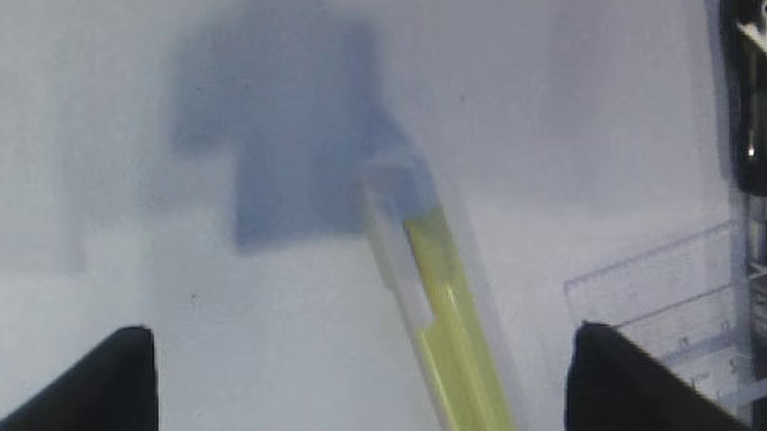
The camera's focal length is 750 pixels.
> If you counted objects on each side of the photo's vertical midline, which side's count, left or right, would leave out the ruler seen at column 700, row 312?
Left
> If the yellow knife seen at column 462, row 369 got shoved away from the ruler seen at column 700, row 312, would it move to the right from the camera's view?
No
